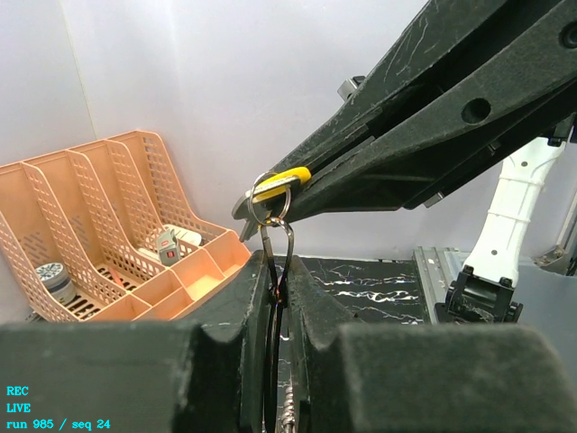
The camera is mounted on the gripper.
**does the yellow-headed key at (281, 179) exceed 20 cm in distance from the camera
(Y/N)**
N

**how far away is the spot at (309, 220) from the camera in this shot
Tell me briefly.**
Maybe 81.1 cm.

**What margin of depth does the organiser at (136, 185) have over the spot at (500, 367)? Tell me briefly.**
Just about 70.7 cm.

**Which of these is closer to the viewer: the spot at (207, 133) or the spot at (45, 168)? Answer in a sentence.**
The spot at (45, 168) is closer.

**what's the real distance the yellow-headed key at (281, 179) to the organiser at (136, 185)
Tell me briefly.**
Around 67.0 cm, point to point.

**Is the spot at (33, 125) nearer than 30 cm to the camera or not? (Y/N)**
N

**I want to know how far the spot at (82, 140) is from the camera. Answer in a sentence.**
It's roughly 78.8 cm from the lens.

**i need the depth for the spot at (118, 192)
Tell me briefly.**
Roughly 77.8 cm.

